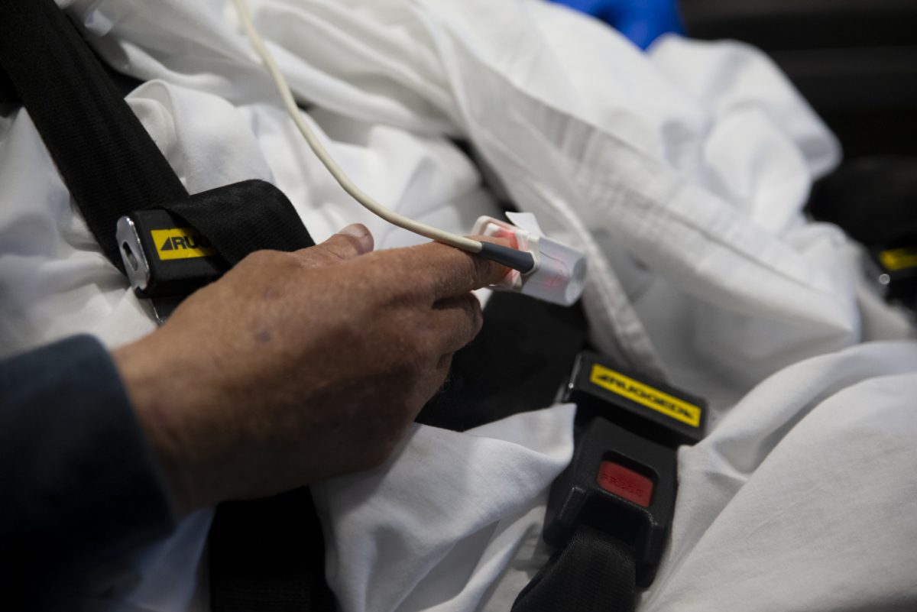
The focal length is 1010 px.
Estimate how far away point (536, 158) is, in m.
0.484
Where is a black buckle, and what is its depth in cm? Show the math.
Location: (617, 493)
Opposite edges: (586, 429), (654, 576)
Span in the image = √((654 - 586)² + (576 - 429)²) = 162 px
Real span ≈ 6.4 cm
Depth = focal length × real span / span in the image = 1010 × 6.4 / 162 = 39.9 cm
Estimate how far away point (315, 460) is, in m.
0.343
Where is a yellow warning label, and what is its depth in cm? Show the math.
Location: (646, 395)
Opposite edges: (591, 372), (700, 419)
Span in the image = √((700 - 591)² + (419 - 372)²) = 119 px
Real span ≈ 5.2 cm
Depth = focal length × real span / span in the image = 1010 × 5.2 / 119 = 44.1 cm
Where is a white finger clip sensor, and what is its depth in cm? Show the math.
Location: (546, 256)
Opposite edges: (483, 216), (578, 296)
Span in the image = √((578 - 483)² + (296 - 216)²) = 124 px
Real span ≈ 5.1 cm
Depth = focal length × real span / span in the image = 1010 × 5.1 / 124 = 41.5 cm
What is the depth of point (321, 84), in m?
0.470
